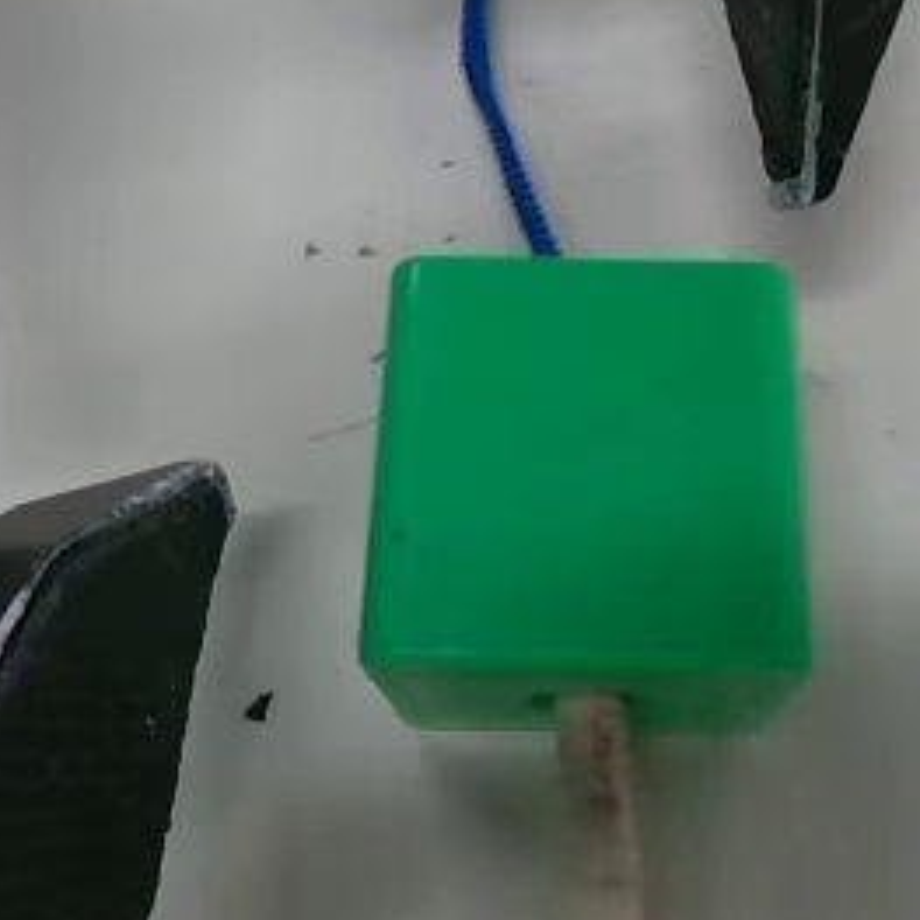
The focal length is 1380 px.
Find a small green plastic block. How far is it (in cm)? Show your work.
Position in the image: (592, 473)
Endpoints: (584, 691), (594, 261)
Apparent span = sqrt((594 - 584)^2 + (691 - 261)^2) = 430 px
Physical span ≈ 2.9 cm
Distance from the camera = focal length * physical span / apparent span = 1380 * 2.9 / 430 = 9.3 cm
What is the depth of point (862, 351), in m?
0.121
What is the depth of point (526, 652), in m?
0.085
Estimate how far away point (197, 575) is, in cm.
9.7
